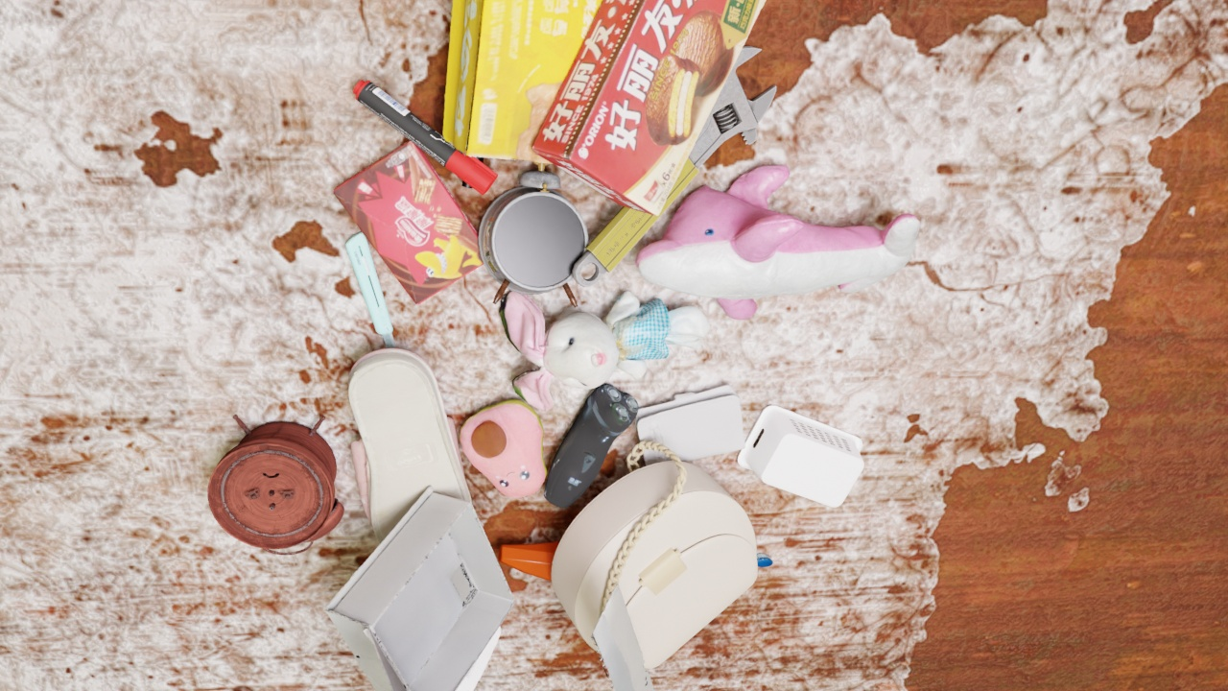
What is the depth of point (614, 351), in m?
0.806
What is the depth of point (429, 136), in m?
0.782
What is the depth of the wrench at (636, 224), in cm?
81.9
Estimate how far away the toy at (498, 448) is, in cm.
91.9
